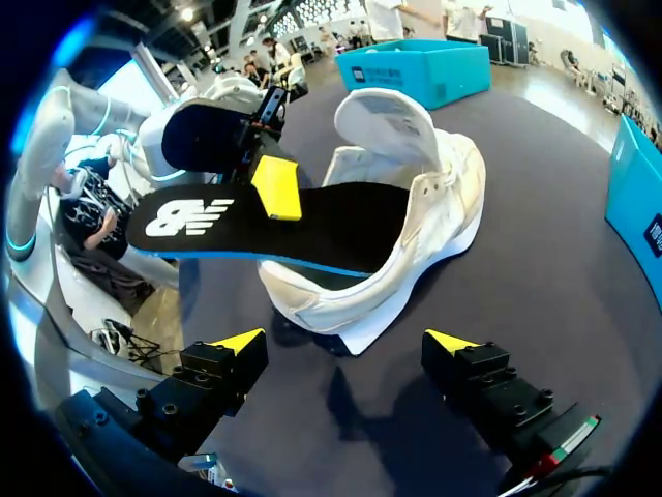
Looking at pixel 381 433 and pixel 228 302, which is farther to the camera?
pixel 228 302

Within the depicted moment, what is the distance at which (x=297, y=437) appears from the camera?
15.8 cm

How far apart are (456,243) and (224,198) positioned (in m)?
0.192

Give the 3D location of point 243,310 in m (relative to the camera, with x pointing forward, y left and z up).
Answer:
(0.258, 0.134, -0.073)

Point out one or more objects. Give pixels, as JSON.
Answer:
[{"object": "shoe", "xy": [434, 198]}]

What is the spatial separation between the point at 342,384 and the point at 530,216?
0.289 m

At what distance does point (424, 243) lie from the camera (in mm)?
148

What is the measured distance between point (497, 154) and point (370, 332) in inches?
12.92

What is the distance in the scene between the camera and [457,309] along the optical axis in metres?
0.182

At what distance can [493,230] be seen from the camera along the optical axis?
0.680 feet

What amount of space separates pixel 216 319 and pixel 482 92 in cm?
78.5

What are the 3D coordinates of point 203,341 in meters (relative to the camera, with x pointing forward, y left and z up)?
(0.252, 0.209, -0.128)

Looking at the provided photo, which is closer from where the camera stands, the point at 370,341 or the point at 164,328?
the point at 370,341

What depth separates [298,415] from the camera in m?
0.171

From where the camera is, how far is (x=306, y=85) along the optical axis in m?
1.866

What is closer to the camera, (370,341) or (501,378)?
(501,378)

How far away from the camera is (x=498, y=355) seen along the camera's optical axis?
0.213 feet

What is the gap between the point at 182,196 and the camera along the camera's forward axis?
95 mm
